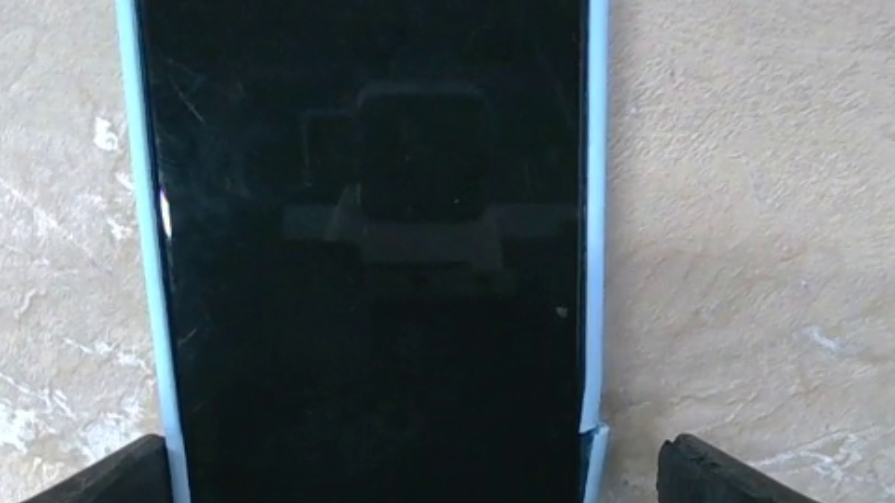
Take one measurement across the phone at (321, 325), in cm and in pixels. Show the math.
True size ≈ 7.7 cm
Edges: (153, 325), (603, 325)
Apparent size = 603 - 153 = 450 px
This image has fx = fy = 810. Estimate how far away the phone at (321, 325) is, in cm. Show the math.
Distance = focal length · true size / apparent size = 810 · 7.7 / 450 = 13.9 cm
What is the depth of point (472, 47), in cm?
12.5
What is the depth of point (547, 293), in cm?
13.6
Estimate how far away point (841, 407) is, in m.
0.153
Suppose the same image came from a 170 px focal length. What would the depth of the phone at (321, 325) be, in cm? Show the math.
Distance = focal length · true size / apparent size = 170 · 7.7 / 450 = 2.9 cm
